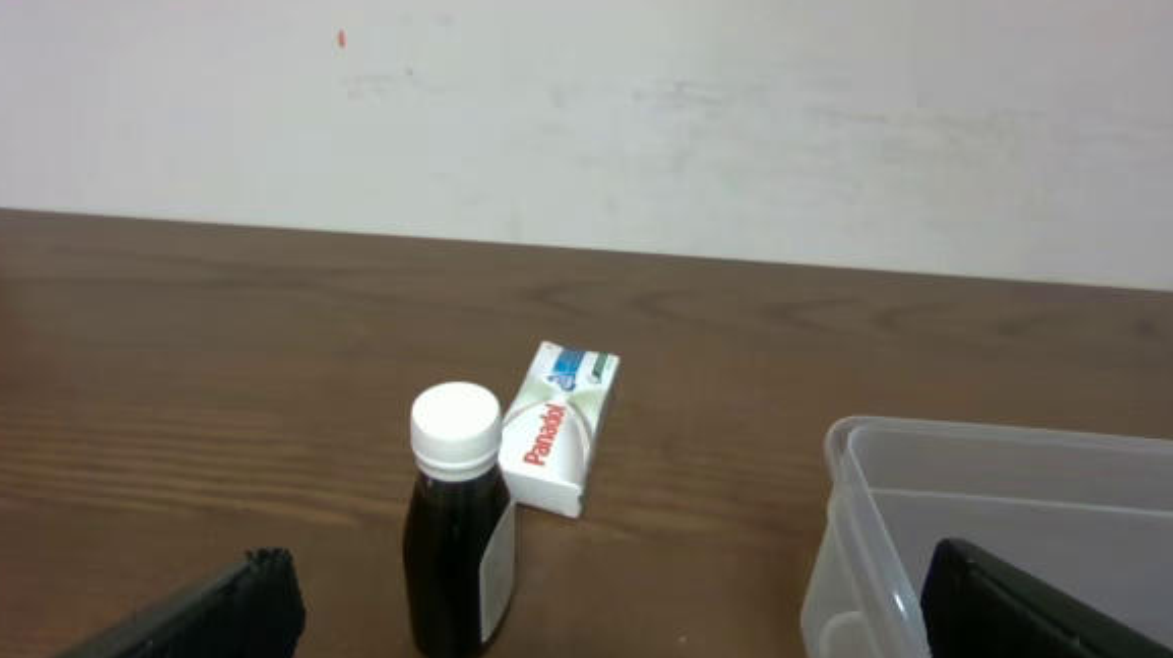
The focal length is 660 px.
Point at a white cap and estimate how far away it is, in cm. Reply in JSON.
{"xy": [458, 407], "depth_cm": 22.1}
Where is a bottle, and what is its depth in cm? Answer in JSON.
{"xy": [458, 537], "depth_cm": 22.4}
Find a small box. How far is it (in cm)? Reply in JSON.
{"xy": [562, 401], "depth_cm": 36.8}
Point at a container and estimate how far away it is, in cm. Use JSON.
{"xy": [1108, 512], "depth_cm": 26.7}
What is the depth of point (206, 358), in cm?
42.8
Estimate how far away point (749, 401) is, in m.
0.434
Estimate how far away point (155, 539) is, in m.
0.301
